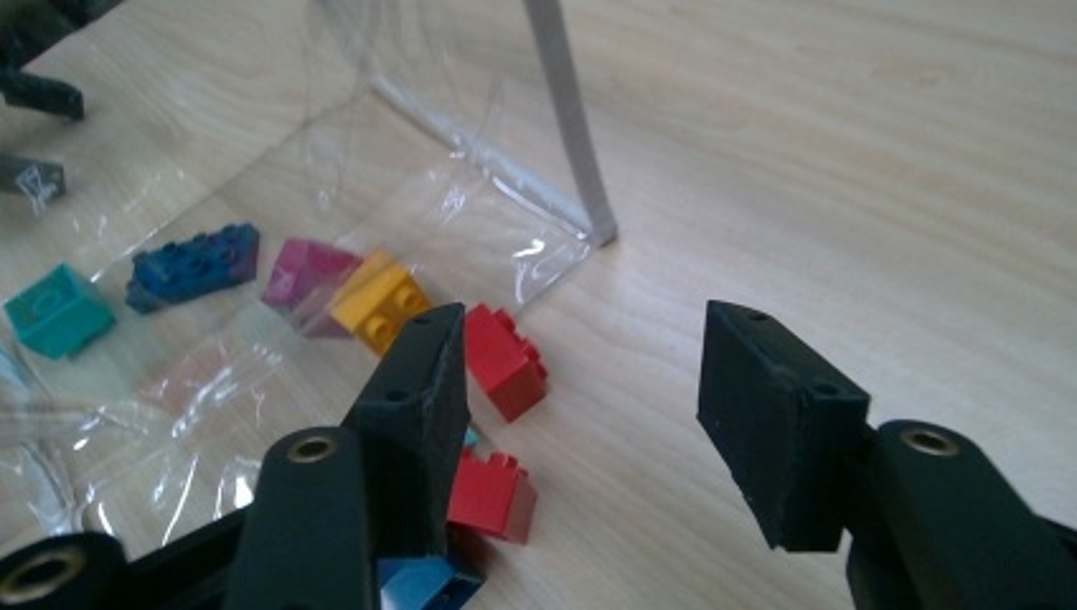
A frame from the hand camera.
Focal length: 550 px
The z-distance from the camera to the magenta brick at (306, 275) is 22 centimeters.
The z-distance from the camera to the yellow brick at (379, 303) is 21 centimeters.
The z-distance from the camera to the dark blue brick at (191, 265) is 27 centimeters.
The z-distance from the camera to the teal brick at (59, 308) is 26 centimeters.
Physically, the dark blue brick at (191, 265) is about 6 centimeters in length.
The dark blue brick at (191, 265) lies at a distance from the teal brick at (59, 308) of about 6 centimeters.
